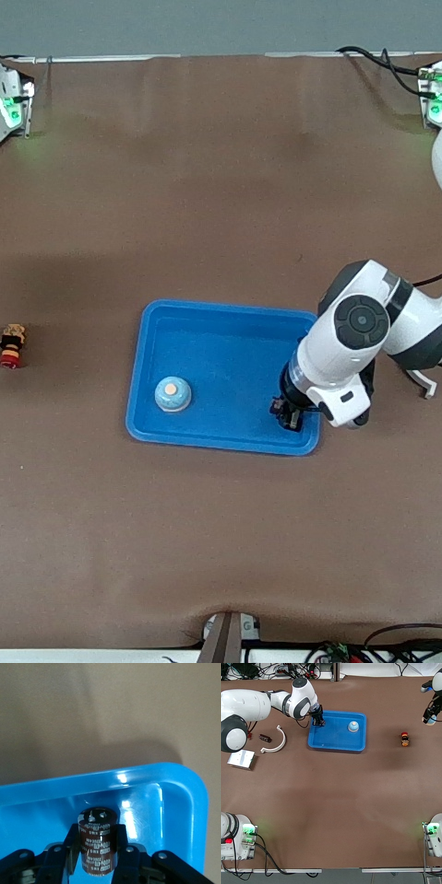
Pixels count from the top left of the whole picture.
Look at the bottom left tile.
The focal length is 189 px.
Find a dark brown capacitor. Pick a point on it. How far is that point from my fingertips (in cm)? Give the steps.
Where the fingertips would meet: at (98, 842), depth ≈ 16.4 cm
Dark brown capacitor: at (97, 840), depth ≈ 13.4 cm
Ahead = object depth - fingertip depth = 13.4 - 16.4 = -3.0 cm
Right of the fingertips ≈ 0.1 cm
Down from the fingertips ≈ -1.3 cm
Distance = sqrt(ahead^2 + right^2 + down^2) = sqrt((-3.0)^2 + 0.1^2 + (-1.3)^2) = 3.3 cm
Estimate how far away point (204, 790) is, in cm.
12.9
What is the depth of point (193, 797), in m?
0.131
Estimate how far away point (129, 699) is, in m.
0.137
